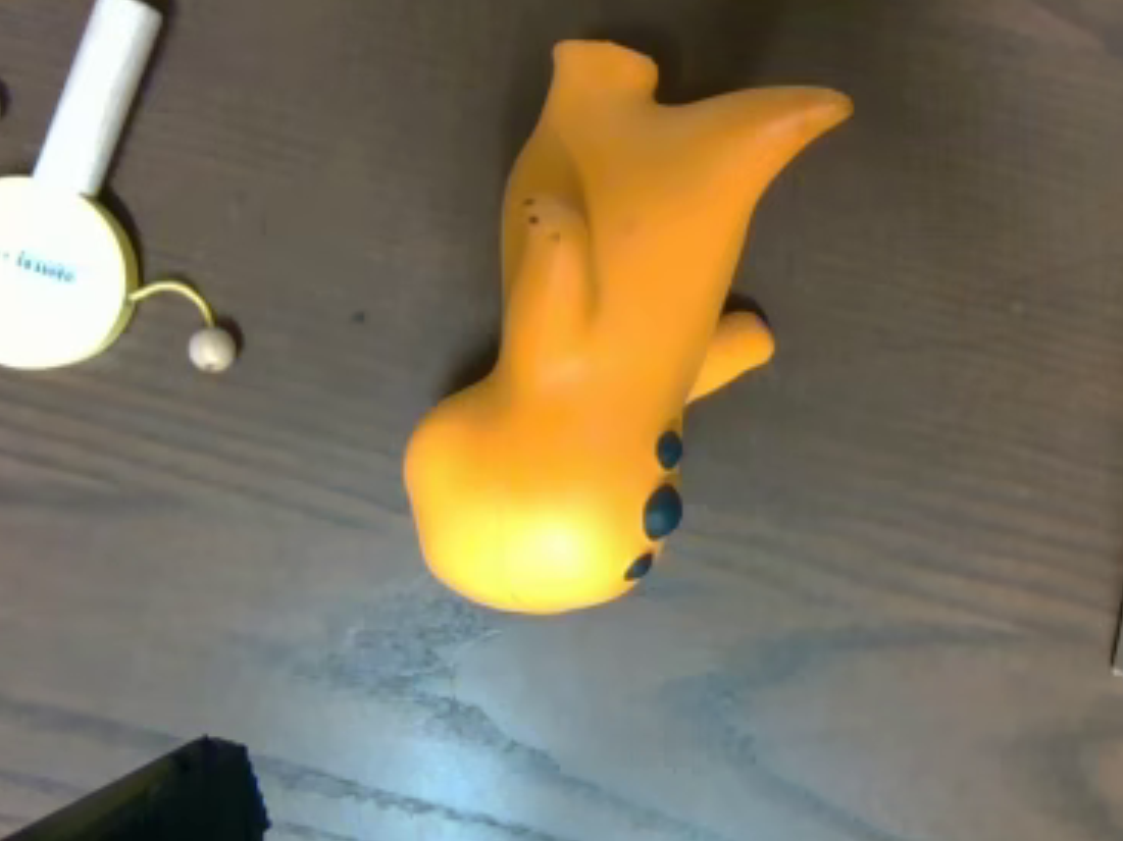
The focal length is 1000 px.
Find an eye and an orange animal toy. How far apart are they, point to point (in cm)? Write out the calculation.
Eye: at (662, 506), depth ~ 23.5 cm
Orange animal toy: at (546, 448), depth ~ 22.6 cm
Gap across the image ~ 2.9 cm
Depth gap = 23.5 - 22.6 = 0.9 cm
Distance = sqrt(gap across the image**2 + depth gap**2) = sqrt(2.9**2 + 0.9**2) = 3.0 cm
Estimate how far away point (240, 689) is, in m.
0.281
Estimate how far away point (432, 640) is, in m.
0.287
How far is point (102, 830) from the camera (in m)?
0.075
